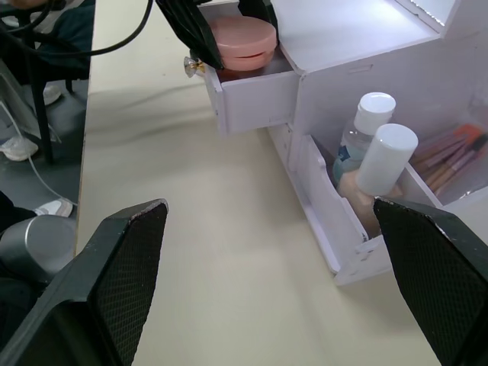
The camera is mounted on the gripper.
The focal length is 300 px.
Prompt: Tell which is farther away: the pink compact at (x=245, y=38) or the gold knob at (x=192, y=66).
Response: gold knob

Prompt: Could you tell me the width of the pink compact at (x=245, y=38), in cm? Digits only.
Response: 4.4

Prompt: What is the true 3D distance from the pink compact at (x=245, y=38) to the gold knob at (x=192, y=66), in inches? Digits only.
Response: 2.7

